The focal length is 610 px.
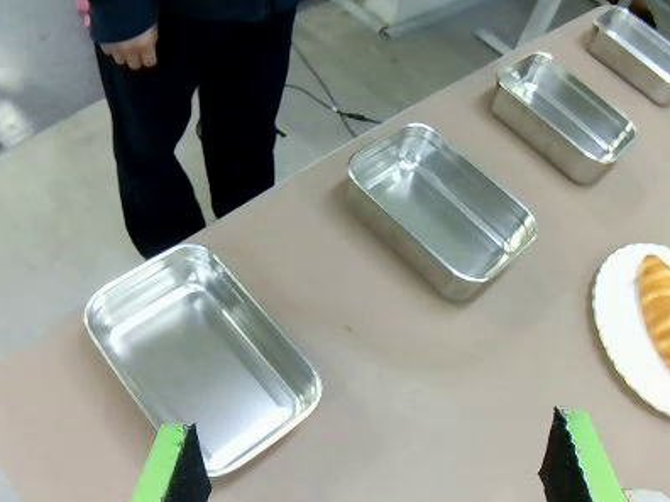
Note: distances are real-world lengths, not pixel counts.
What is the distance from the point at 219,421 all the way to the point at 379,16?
2.08m

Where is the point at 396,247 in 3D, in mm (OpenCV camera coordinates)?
(61, -4, 600)

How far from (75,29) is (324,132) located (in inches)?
41.74

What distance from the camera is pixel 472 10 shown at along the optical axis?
2.56 metres

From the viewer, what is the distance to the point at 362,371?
0.54 metres

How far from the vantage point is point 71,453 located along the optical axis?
448 mm

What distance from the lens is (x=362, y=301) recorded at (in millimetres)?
578

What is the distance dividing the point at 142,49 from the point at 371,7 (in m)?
1.69

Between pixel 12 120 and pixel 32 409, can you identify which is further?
pixel 12 120

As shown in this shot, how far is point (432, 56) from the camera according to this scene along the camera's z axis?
2296mm

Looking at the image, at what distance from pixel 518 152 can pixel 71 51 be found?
185.0 centimetres

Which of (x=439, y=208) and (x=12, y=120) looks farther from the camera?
(x=12, y=120)

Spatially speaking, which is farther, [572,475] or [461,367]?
[461,367]

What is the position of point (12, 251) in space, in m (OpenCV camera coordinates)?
(-0.890, -0.007, 1.540)

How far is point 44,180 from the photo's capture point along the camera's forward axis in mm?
1691

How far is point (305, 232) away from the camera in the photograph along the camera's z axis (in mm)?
609

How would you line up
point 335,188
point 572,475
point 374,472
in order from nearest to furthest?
point 572,475
point 374,472
point 335,188

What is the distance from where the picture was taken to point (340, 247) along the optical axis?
0.61 m

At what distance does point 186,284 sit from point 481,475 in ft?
1.02

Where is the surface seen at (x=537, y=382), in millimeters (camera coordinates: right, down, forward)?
(196, 126, 564)

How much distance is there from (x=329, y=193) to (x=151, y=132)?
22.55 inches

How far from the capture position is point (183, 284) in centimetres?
53.2

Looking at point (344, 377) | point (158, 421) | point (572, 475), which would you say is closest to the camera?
point (572, 475)
